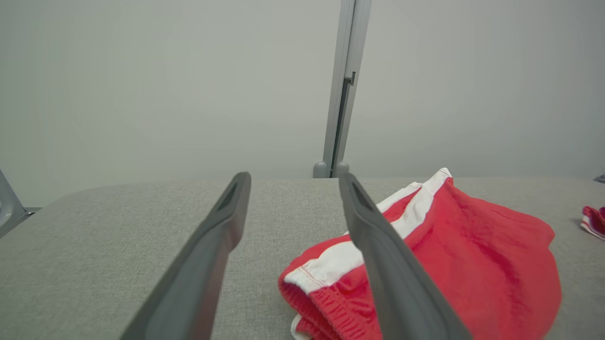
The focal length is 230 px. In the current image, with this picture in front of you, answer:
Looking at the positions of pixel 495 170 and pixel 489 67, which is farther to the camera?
pixel 495 170

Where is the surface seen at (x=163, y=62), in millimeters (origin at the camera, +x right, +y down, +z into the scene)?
(-341, -241, 567)

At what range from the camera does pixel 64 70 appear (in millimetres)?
555

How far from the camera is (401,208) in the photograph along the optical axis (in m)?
0.303

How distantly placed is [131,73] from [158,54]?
0.296 feet

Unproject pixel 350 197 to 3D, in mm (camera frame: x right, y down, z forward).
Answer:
(19, 14, 90)

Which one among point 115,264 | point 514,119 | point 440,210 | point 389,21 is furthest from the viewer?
point 514,119

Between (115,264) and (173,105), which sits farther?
(173,105)

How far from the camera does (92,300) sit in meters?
0.191

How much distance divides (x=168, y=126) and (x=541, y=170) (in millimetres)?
1239

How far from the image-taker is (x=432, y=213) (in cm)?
26.5

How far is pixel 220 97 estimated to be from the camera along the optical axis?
24.30 inches

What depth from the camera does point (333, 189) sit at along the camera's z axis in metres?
0.377

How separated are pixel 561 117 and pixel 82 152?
1.478 m

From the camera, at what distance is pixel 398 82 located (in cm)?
62.9

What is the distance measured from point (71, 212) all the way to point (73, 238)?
7.5 cm

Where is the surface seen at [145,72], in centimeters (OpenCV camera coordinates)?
(-39.4, -21.8, 57.6)

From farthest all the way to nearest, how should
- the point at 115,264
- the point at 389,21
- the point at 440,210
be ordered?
1. the point at 389,21
2. the point at 440,210
3. the point at 115,264

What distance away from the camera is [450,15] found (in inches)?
21.96

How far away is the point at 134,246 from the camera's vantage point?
9.73 inches

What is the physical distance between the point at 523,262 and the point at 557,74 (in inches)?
30.45

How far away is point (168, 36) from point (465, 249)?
68.7 centimetres

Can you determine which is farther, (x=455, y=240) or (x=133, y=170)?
(x=133, y=170)
